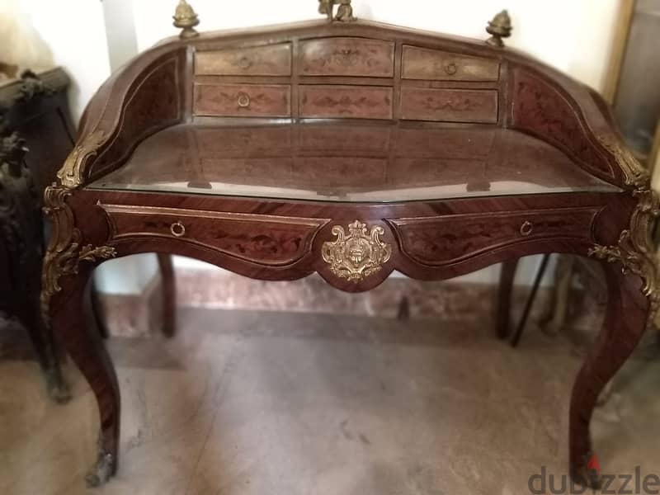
Q1. Let me check the distance from the wide drawer seen at (219, 231) to the wooden desk seen at (347, 176).
A1. ~0.31 m

Q2. Let me check the distance from the carved scroll ornament seen at (64, 245) to the central brass medallion seen at (356, 252).
A2. ~0.63 m

Q3. Let me check the distance from the desk front leg seen at (78, 319) to point (391, 255).
A3. ~0.74 m

